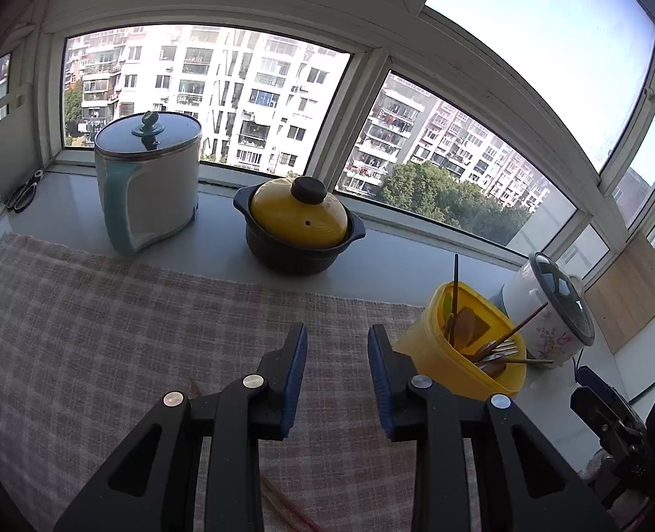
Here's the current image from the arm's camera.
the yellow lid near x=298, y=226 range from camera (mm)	334
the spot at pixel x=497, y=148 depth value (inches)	19
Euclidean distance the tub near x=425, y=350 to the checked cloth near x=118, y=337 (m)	0.34
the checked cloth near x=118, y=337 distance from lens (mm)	231
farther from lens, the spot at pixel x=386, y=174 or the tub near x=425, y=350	spot at pixel x=386, y=174
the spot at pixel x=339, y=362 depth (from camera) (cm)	32
